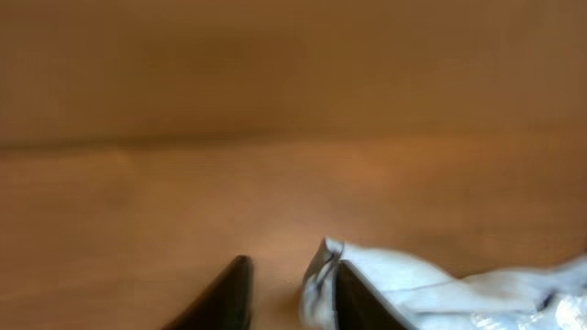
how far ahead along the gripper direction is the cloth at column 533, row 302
172 mm.
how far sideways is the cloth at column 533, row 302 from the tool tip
Right by 283 mm.
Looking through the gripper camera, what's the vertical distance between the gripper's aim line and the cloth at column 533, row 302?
Down by 226 mm.
